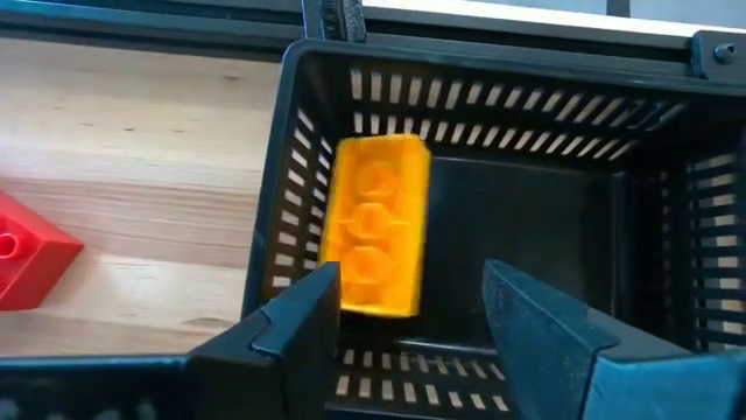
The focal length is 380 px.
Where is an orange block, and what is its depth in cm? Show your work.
Location: (377, 211)
Edges: (366, 313), (381, 136)
Apparent span = √((381 − 366)² + (313 − 136)²) = 178 px
Actual span ≈ 6.8 cm
Depth = focal length × actual span ÷ apparent span = 380 × 6.8 ÷ 178 = 14.5 cm
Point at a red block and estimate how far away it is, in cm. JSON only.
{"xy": [40, 250], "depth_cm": 14.5}
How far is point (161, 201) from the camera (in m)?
0.171
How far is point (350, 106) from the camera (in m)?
0.143
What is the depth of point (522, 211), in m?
0.172
